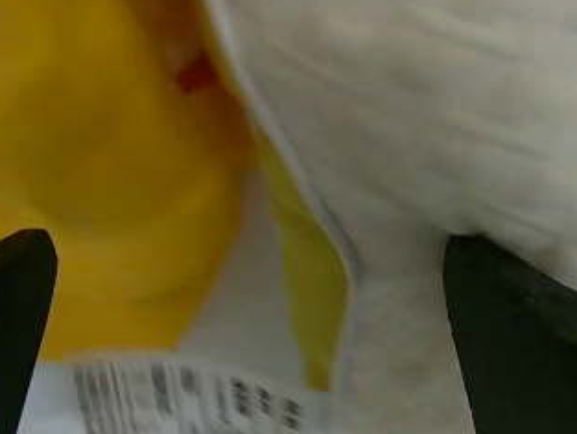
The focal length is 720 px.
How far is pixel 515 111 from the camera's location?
11.5 cm

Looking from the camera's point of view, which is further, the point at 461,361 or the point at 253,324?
the point at 253,324

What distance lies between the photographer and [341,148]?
0.12 metres

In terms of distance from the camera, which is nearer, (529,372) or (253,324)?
(529,372)

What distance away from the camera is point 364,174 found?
0.419 ft

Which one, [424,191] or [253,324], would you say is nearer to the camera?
[424,191]

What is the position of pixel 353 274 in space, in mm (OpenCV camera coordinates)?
(12, 11, 140)

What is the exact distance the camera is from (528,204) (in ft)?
0.41

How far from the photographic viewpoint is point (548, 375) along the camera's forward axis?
0.314ft

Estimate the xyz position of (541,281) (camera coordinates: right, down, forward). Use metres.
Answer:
(0.038, 0.010, 0.110)

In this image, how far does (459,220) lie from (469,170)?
1.2cm

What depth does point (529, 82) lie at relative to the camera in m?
0.11

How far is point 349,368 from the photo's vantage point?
0.15m

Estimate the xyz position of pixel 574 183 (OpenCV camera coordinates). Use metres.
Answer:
(0.048, -0.006, 0.121)

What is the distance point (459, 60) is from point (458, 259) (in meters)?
0.04

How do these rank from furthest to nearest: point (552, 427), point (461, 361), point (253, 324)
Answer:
point (253, 324) > point (461, 361) > point (552, 427)

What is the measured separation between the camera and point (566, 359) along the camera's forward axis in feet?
0.29

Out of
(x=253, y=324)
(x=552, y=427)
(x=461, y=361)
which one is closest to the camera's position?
(x=552, y=427)

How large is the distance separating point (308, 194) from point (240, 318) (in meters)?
0.11

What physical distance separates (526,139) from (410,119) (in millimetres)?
19

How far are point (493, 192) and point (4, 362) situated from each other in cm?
8.9

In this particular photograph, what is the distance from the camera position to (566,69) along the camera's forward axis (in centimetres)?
11.2
